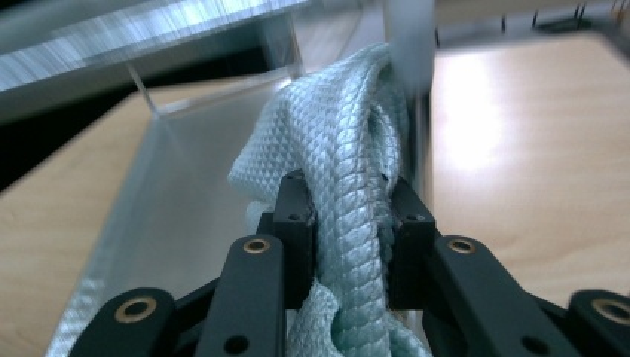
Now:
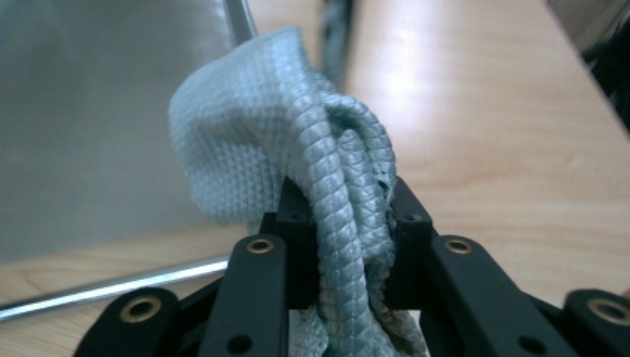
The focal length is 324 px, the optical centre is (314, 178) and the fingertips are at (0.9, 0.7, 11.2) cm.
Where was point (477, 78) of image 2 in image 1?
[554, 140]
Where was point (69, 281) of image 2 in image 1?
out of view
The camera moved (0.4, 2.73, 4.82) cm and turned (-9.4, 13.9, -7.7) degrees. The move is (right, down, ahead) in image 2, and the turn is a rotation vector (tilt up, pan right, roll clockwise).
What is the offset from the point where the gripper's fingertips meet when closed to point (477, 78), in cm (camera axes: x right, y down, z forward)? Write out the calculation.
In image 1: (554, 140)
Lens distortion: small
With the camera's turn undone = (554, 140) rotated by (9.4, -13.9, 7.7) degrees = (459, 118)
Disparity in y = 118 - 78 = 40 px
Pixels from centre = 118 - 178 = -60 px
Depth = (focal length · move down - pixels from centre · move ahead) / disparity = (324 · 2.73 - (-60) · 4.82) / 40 = (884.52 - (-289.2)) / 40 = 1173.72 / 40 = 29.3 cm
Right of the camera ≈ 15.0 cm
Down from the camera ≈ -9.1 cm
From the fingertips = (right, down, depth) - fingertips = (15.0, -9.1, 29.3) - (0.9, 0.7, 11.2) = (14.1, -9.8, 18.1) cm
If I closed now, would that point be between the fingertips? no
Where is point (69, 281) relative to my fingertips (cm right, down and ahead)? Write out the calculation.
In image 1: out of view, so can't triangulate
Depth ≈ 15.6 cm
Right of the camera = (x - centre x) · depth / focal length = (69 - 314) · 15.6 / 324 = -11.8 cm
Down from the camera = (y - centre y) · depth / focal length = (281 - 178) · 15.6 / 324 = 5.0 cm
From the fingertips = (right, down, depth) - fingertips = (-11.8, 5.0, 15.6) - (0.9, 0.7, 11.2) = (-12.7, 4.3, 4.4) cm
If I closed now, would that point be between the fingertips? no
